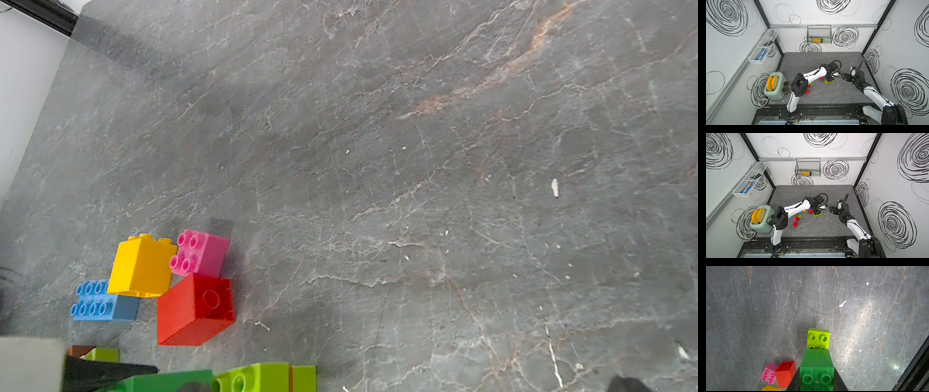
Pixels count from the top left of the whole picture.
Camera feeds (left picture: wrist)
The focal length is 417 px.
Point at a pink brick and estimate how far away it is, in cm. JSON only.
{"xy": [201, 252], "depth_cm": 30.8}
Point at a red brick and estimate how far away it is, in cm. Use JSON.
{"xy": [193, 317], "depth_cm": 27.0}
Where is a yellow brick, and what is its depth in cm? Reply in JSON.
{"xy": [142, 266], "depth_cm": 32.9}
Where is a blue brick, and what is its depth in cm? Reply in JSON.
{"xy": [105, 303], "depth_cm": 34.3}
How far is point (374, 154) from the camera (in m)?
0.280
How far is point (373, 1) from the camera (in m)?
0.333
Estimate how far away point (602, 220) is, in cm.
19.6
